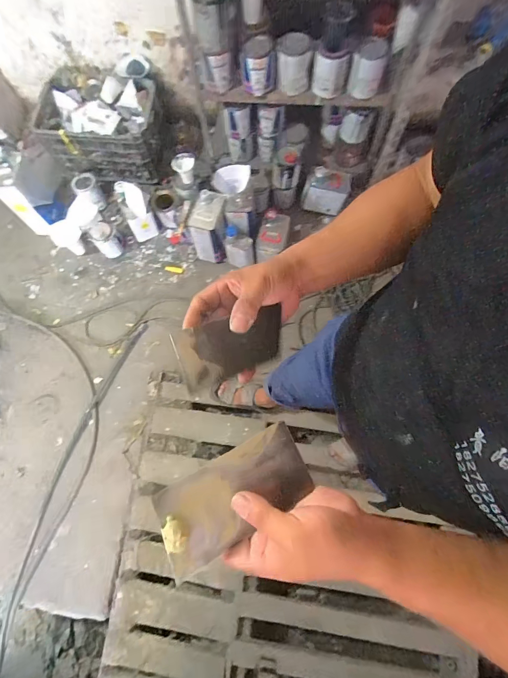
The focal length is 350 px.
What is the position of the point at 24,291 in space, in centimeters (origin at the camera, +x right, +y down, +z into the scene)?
(-102.4, -21.3, 156.2)

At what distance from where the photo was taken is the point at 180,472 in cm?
126.3

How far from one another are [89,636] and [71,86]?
2.311 metres

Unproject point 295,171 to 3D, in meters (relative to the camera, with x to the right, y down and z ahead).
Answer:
(0.174, -0.708, 1.479)

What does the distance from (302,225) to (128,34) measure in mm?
1084

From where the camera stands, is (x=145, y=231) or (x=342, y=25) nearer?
(x=342, y=25)

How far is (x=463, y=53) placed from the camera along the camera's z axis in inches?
42.56

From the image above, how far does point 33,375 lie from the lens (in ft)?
4.660

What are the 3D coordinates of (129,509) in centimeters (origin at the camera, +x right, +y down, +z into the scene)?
(-44.9, 61.2, 125.9)

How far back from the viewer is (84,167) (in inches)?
63.64

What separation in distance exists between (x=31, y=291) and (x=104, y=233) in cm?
43.7

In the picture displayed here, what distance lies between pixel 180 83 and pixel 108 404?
1413 mm

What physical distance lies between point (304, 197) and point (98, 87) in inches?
40.17

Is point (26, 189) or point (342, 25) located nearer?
point (342, 25)

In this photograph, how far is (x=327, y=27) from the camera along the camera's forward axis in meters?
1.086

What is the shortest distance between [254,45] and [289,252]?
45.19 inches

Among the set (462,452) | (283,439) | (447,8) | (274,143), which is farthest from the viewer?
(274,143)

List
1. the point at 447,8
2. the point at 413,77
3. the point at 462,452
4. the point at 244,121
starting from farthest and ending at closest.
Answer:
the point at 244,121 > the point at 413,77 > the point at 447,8 > the point at 462,452

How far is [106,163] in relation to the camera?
157.7 cm

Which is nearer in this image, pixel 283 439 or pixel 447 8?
pixel 283 439

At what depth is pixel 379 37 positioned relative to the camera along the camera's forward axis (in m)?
1.158

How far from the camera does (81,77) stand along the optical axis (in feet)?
5.211

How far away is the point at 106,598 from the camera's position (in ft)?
3.833
